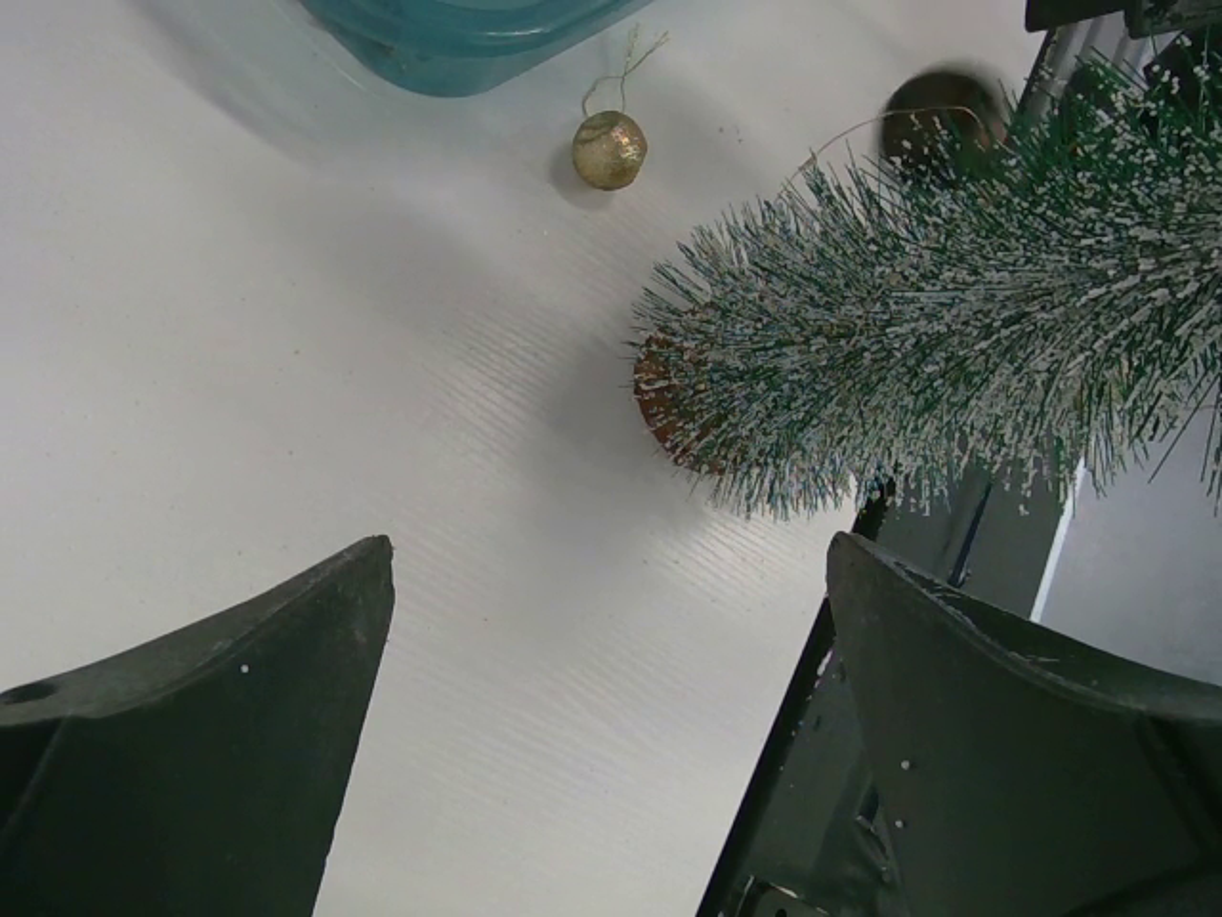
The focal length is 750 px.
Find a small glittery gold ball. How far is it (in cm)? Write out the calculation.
Pixel: (608, 144)
Edge pixels: (610, 111), (610, 190)
Size in pixels = 190 − 111 = 79 px
Actual size ≈ 3.8 cm
Depth = focal length × actual size ÷ size in pixels = 750 × 3.8 ÷ 79 = 36.1 cm
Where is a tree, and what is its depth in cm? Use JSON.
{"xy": [1007, 310], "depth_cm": 19.4}
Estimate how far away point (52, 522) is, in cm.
27.6
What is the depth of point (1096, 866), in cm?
6.9
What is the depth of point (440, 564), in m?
0.326
